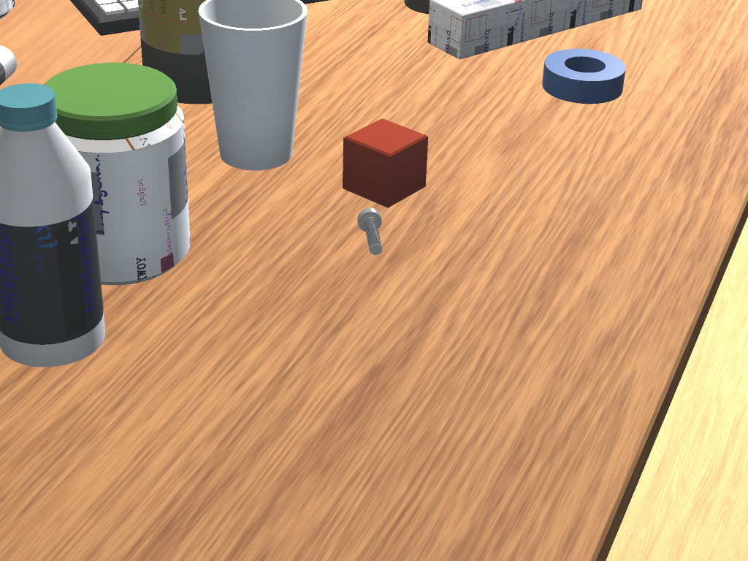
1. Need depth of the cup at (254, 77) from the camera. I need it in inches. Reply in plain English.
36.0 in from the camera.
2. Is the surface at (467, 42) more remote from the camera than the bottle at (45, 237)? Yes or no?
Yes.
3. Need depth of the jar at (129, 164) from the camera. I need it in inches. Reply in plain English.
Approximately 30.9 in.
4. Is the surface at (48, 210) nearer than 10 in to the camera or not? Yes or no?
No.
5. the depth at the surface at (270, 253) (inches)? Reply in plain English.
About 34.1 in from the camera.
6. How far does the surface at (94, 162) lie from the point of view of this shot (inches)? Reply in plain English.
Looks like 30.7 in.
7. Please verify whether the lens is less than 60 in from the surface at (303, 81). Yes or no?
Yes.
